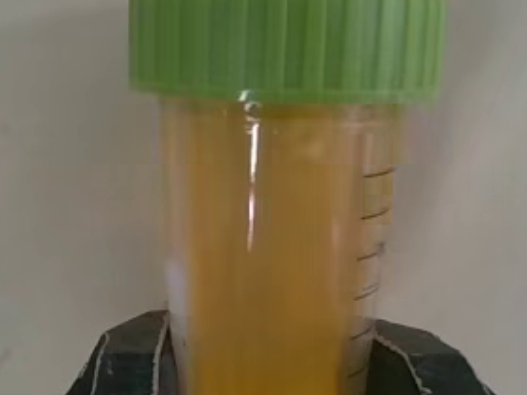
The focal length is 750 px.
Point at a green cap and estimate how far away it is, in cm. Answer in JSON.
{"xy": [272, 33], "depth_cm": 7.3}
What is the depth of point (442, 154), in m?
0.107
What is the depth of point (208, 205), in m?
0.083
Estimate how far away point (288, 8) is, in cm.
7.2
